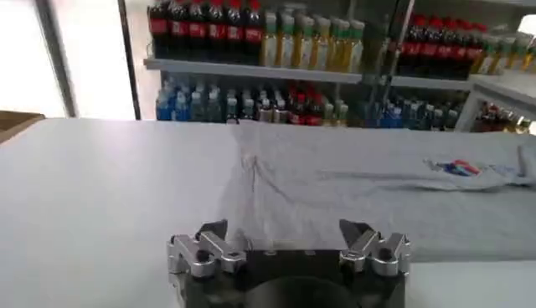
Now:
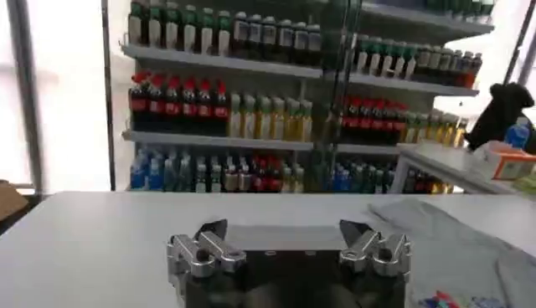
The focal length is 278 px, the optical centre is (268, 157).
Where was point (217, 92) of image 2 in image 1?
[249, 10]
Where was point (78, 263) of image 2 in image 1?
[52, 213]
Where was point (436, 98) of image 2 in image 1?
[525, 18]
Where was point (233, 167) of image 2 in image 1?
[267, 102]
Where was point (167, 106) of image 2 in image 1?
[191, 28]
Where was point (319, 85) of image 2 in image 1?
[373, 2]
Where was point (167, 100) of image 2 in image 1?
[191, 20]
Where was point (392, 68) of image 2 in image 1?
out of view
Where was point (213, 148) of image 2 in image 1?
[245, 80]
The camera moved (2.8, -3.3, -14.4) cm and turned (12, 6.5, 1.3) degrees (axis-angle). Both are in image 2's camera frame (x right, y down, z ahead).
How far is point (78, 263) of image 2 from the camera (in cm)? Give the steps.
Same point in image 1: (52, 213)
Lens distortion: small
Without the rotation = (52, 213) rotated by (-12, -6.5, -1.3) degrees = (-21, 294)
Parallax in x = -21 - 78 = -99 px
Pixels from centre = -21 - 268 = -289 px
Depth = (focal length * move right - pixels from centre * move ahead) / parallax = (278 * 2.8 - (-289) * (-14.4)) / (-99) = (778.4 - 4161.6) / (-99) = -3383.2 / (-99) = 34.2 cm
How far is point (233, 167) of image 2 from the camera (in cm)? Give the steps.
Same point in image 1: (267, 102)
Lens distortion: small
Without the rotation = (267, 102) rotated by (-12, -6.5, -1.3) degrees = (235, 161)
Parallax in y = 161 - 167 = -6 px, too small to triangulate
Depth by eye: about 136.5 cm
